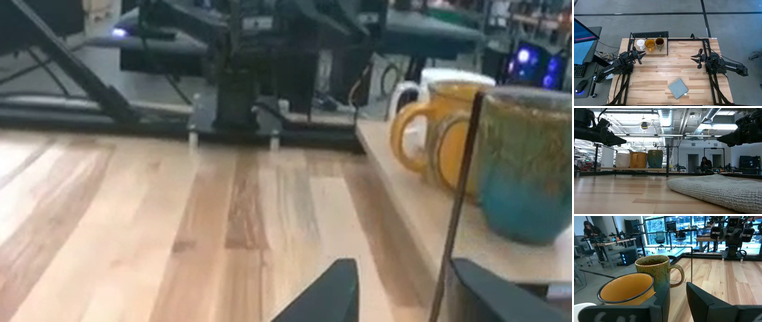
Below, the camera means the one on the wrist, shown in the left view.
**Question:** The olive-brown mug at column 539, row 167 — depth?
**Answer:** It's about 39.6 centimetres away.

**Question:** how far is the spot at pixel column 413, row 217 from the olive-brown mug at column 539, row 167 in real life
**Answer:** approx 11.9 centimetres

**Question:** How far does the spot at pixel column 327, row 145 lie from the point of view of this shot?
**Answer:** 77.9 centimetres.

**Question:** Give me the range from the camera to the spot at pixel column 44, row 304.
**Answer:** 39.7 centimetres or so.

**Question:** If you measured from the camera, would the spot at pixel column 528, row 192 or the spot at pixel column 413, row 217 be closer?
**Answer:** The closer one is the spot at pixel column 528, row 192.

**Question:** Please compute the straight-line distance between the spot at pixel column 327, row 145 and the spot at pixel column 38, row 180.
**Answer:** My estimate is 36.8 centimetres.

